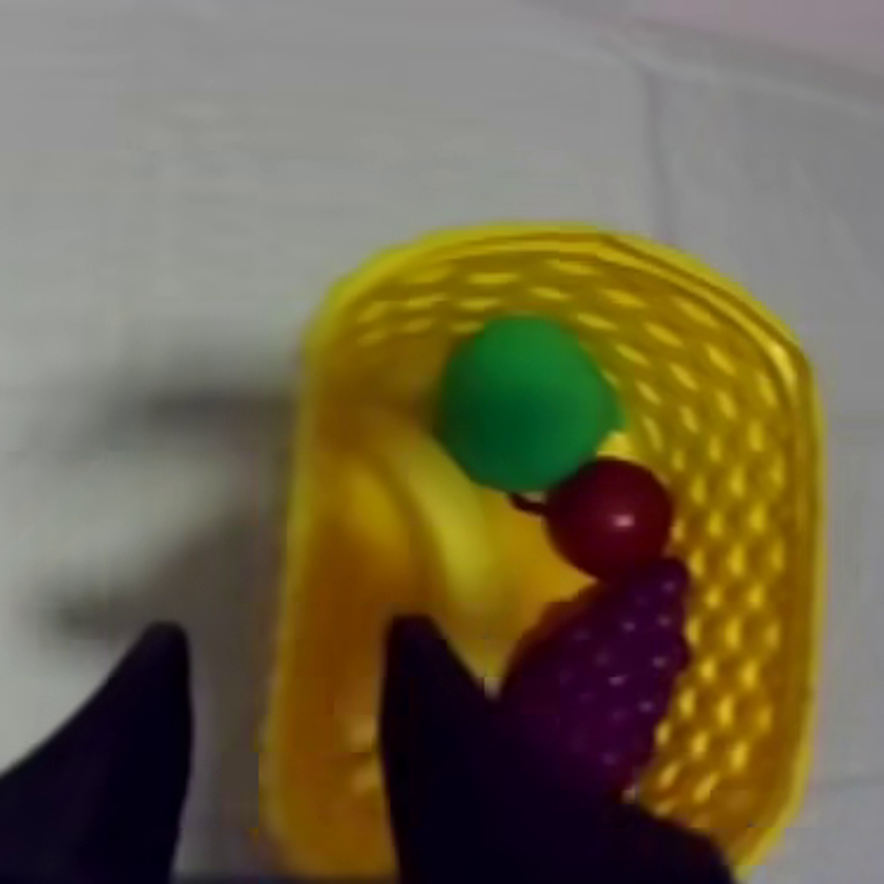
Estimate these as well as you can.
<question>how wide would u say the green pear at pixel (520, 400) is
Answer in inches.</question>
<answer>That'd be about 2.4 inches.</answer>
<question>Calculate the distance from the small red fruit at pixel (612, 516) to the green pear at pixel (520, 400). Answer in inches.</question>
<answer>They're about 2.2 inches apart.</answer>
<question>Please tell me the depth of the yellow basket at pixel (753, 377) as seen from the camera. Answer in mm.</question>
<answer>Its depth is about 297 millimetres.</answer>
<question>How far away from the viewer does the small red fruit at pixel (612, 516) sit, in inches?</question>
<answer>The small red fruit at pixel (612, 516) sits about 12.7 inches away.</answer>
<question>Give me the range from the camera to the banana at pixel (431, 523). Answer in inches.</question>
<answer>Close to 12.9 inches.</answer>
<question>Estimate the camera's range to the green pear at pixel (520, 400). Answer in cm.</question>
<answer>Its depth is about 31.1 centimetres.</answer>
